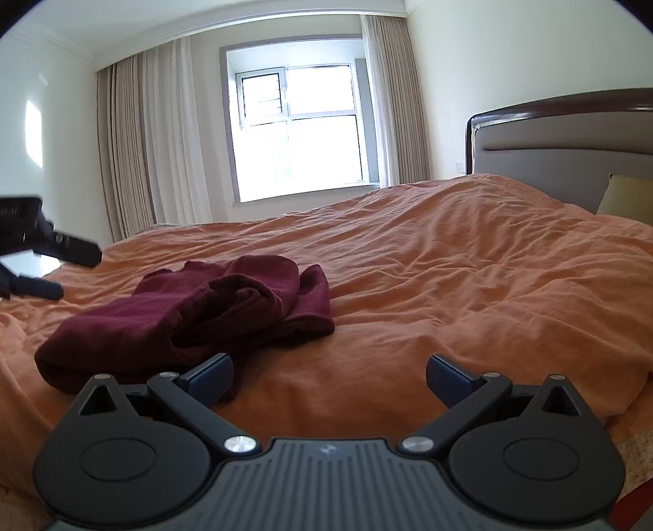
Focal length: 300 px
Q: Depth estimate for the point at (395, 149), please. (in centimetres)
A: The depth is 261.0 cm.
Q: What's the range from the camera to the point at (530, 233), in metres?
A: 0.423 m, roughly.
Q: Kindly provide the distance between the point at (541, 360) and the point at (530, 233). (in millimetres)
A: Estimated: 339 mm.
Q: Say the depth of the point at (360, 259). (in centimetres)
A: Maybe 45.5 cm.
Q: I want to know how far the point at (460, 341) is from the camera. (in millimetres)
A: About 207 mm.
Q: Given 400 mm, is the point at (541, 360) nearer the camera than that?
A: Yes.
